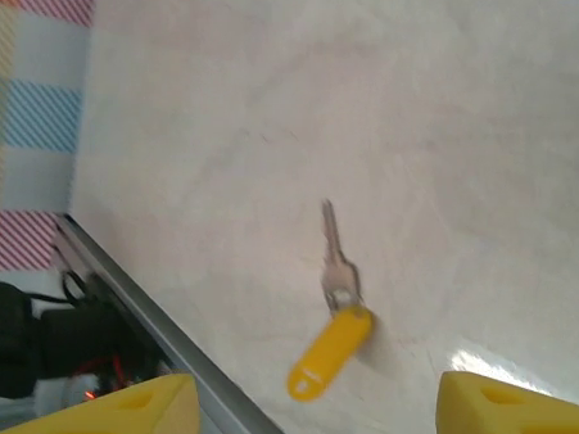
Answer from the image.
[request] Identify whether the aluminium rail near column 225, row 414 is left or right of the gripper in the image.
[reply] Left.
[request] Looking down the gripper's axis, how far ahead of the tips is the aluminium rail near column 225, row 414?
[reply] 5.9 in.
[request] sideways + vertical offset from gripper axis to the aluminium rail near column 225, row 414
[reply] 2.0 in left / 6.8 in down.
